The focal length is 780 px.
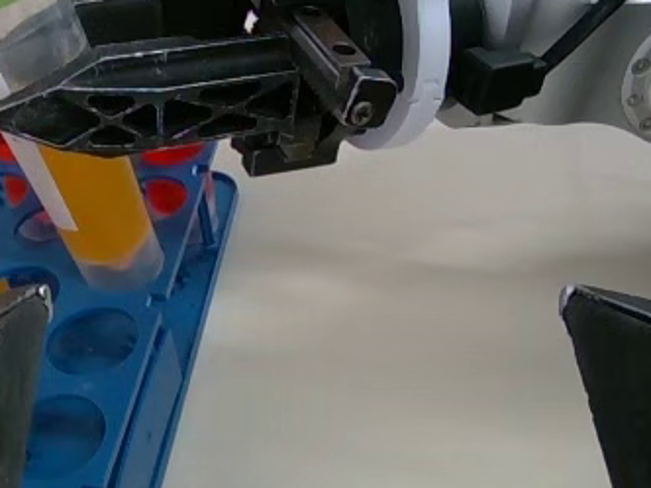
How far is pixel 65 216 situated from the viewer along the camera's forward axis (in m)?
0.217

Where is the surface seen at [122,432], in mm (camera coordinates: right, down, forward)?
(-53, 49, 197)

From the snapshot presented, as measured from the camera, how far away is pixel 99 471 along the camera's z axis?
0.185 m

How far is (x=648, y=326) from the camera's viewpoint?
3.40 inches

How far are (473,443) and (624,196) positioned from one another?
14.4cm

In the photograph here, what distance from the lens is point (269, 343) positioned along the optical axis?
27.8cm

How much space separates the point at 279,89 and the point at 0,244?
4.63 inches

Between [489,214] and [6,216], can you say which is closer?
[6,216]

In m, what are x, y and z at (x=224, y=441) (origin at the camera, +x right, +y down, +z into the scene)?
(-0.033, 0.064, 0.247)

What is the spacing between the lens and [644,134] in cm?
26.4

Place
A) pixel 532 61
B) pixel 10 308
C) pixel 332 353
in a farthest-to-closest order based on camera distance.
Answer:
pixel 332 353 > pixel 532 61 > pixel 10 308

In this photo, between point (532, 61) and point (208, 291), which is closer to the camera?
point (532, 61)

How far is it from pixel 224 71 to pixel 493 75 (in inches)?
3.01

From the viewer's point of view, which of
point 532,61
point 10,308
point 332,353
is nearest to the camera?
point 10,308

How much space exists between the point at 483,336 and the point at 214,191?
0.430 ft

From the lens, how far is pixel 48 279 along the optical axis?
24.4 centimetres

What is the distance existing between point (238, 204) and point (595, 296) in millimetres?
251

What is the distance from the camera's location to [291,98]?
206 millimetres

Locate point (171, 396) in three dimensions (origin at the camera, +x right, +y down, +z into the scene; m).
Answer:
(-0.049, 0.048, 0.241)

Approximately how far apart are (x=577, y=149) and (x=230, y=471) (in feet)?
0.717

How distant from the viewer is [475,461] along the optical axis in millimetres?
240

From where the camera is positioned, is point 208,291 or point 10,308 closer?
point 10,308

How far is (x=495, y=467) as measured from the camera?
0.780 ft
